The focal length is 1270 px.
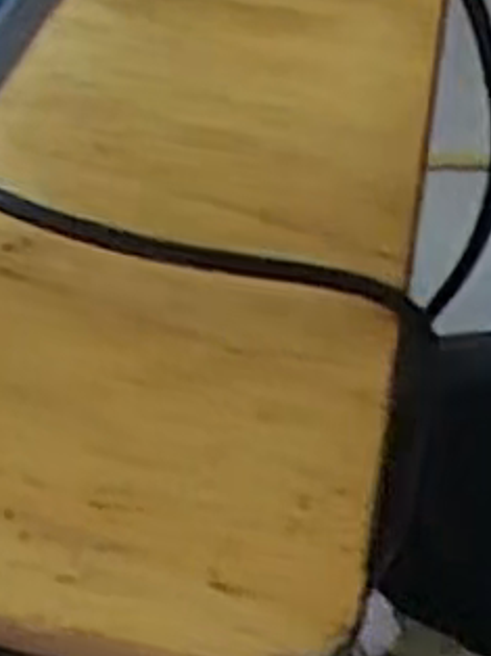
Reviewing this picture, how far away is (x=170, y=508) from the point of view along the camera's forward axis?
27.3cm

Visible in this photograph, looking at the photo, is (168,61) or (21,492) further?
(168,61)

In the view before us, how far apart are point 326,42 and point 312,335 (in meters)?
0.097

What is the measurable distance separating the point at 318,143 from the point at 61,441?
10.9 cm

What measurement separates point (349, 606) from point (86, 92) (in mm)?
150

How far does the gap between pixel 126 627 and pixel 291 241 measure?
0.108m

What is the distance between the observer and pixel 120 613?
258 mm

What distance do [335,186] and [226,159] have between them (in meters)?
0.028

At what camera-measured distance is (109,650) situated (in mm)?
258

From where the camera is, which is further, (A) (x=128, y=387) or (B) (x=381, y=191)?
(B) (x=381, y=191)

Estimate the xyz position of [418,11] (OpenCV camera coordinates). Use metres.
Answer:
(0.048, -0.089, 0.364)

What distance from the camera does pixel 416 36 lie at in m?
0.358

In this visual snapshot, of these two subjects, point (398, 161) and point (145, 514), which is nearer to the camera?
point (145, 514)

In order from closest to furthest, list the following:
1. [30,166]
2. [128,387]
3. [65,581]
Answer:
1. [65,581]
2. [128,387]
3. [30,166]

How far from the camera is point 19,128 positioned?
324mm

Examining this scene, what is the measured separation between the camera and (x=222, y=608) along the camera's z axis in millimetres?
262

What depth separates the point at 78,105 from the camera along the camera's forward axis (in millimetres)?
329

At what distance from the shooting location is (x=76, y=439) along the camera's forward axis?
279 mm

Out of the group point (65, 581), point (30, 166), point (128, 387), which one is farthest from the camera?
point (30, 166)

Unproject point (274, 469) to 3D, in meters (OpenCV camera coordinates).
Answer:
(0.006, 0.031, 0.281)

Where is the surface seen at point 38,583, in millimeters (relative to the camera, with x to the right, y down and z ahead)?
(-43, 53, 260)

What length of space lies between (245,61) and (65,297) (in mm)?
90

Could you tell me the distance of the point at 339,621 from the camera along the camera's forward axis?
0.265 m
